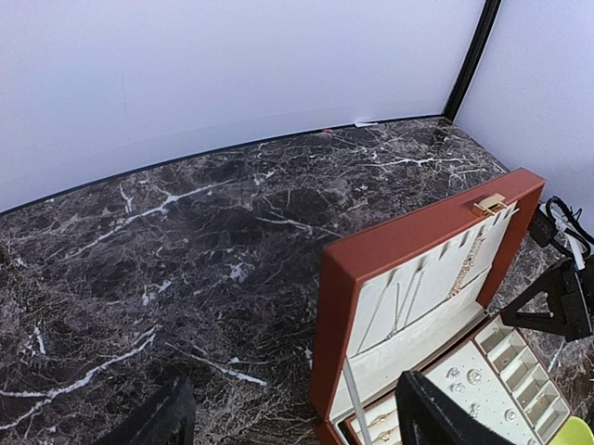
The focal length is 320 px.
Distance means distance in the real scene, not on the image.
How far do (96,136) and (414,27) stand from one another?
2.169 ft

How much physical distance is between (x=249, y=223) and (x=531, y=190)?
34.4 cm

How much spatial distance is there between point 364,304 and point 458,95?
0.853 meters

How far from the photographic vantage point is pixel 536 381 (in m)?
0.235

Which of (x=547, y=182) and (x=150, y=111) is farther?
(x=547, y=182)

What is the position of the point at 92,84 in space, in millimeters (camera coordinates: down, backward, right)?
(-202, -371, -286)

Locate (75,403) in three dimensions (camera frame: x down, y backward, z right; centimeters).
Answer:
(18.8, -24.3, -22.3)

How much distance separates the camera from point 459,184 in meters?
0.577

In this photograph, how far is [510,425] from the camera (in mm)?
211

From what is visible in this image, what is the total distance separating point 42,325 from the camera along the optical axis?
11.40 inches

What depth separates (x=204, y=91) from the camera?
477mm

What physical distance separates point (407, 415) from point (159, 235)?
391 millimetres

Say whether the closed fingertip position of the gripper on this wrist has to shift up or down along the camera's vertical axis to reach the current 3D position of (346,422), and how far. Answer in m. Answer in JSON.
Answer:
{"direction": "down", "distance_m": 0.115}

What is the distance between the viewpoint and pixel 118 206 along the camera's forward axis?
1.411ft

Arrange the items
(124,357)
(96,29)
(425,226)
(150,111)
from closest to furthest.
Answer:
1. (425,226)
2. (124,357)
3. (96,29)
4. (150,111)

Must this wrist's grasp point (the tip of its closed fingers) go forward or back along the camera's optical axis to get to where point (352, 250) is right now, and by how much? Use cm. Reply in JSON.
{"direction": "forward", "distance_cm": 6.1}

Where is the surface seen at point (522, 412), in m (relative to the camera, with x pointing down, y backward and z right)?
(0.188, -0.218, 0.233)

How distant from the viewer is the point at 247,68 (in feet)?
1.585

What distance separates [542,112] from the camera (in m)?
0.587

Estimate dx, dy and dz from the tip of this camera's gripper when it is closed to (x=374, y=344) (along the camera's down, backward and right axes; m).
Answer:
(0.040, -0.139, 0.064)

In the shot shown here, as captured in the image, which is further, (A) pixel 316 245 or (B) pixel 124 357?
(A) pixel 316 245

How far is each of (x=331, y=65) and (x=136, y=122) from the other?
369mm

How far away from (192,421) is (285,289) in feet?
0.951

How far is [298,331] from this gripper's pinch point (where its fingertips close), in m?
0.259

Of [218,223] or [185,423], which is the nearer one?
[185,423]

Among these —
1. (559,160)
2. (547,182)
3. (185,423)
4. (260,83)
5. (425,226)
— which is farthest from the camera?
(547,182)

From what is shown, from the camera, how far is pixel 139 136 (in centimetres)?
47.2
